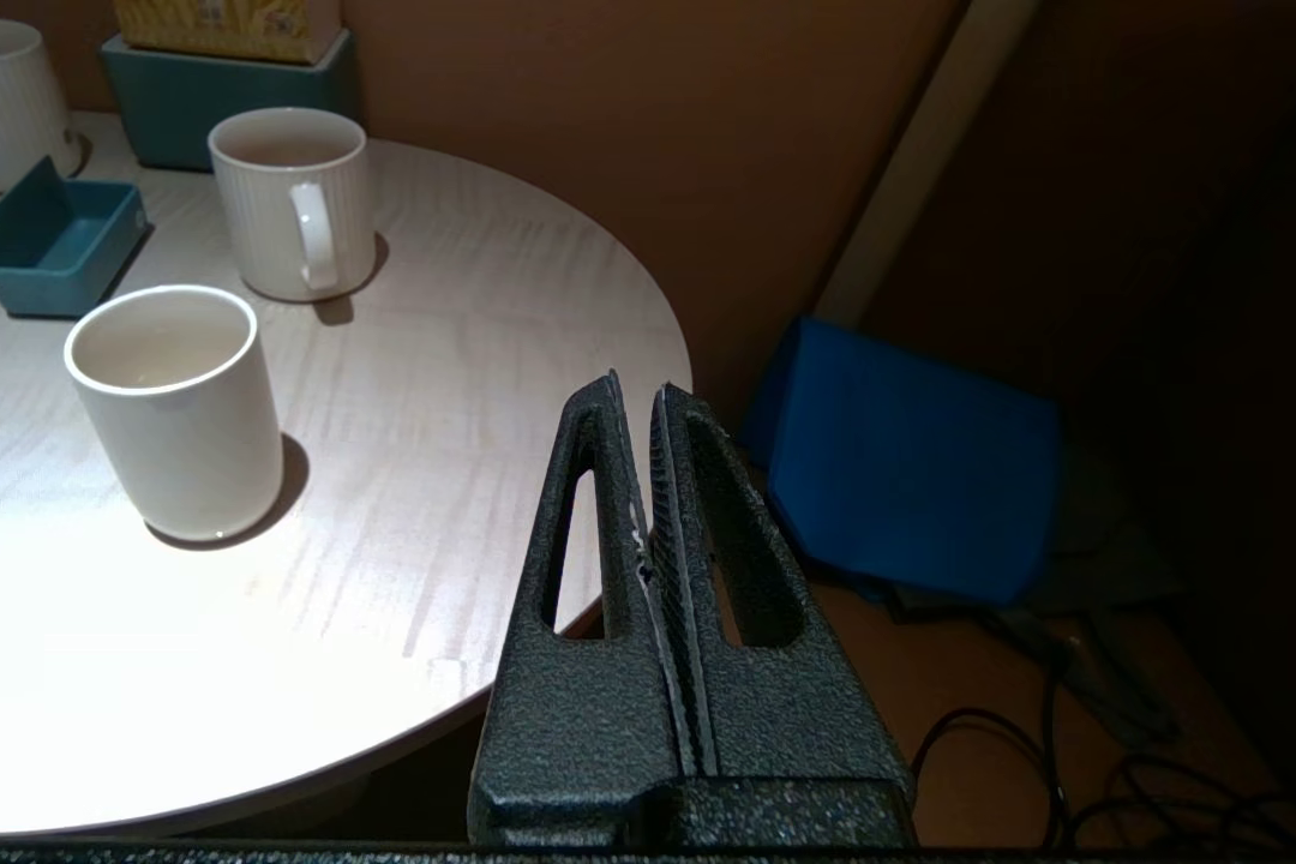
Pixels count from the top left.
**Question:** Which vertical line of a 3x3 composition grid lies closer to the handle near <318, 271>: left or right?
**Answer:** Left.

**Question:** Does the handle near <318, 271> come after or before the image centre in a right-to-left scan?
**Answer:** After.

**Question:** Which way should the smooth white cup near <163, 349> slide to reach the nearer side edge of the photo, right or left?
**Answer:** Left.

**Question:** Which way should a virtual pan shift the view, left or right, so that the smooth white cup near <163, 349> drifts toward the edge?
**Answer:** Right.

